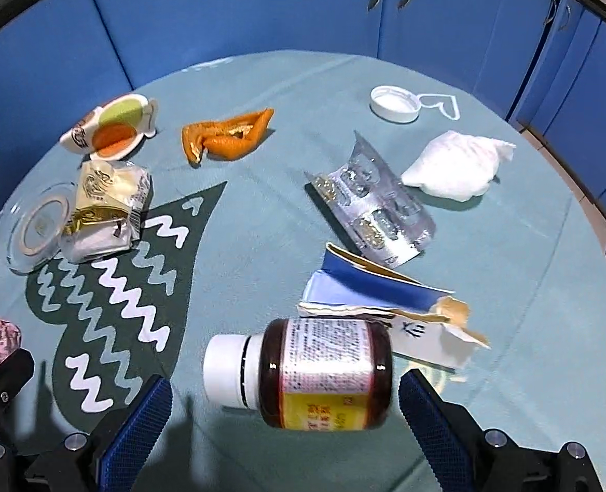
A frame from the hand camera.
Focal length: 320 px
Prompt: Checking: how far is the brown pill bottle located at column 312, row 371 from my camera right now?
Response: around 9.7 centimetres

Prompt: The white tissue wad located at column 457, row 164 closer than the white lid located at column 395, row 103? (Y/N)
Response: Y

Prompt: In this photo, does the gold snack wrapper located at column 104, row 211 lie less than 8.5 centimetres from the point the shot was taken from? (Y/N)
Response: N

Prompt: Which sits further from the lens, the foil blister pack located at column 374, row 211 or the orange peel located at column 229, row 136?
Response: the orange peel

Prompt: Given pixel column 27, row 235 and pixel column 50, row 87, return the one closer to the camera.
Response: pixel column 27, row 235

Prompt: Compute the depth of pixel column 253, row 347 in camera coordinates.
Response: around 10.9 centimetres

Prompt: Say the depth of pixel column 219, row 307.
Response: around 15.5 centimetres

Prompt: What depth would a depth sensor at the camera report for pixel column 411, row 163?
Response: around 20.4 centimetres

